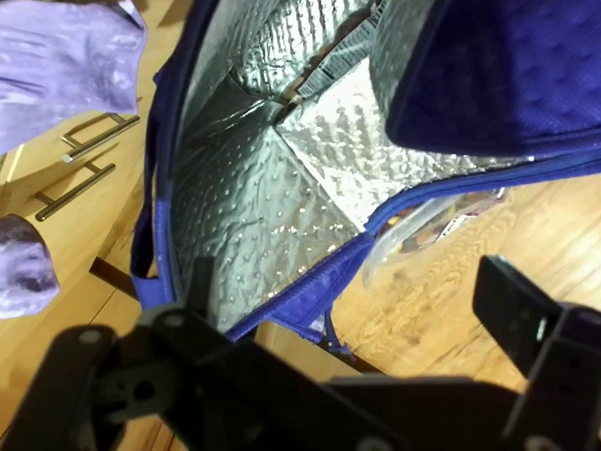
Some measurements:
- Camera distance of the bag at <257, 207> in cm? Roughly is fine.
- 28 cm
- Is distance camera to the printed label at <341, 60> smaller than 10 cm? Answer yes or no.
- no
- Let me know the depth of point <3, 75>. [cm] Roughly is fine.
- 31 cm
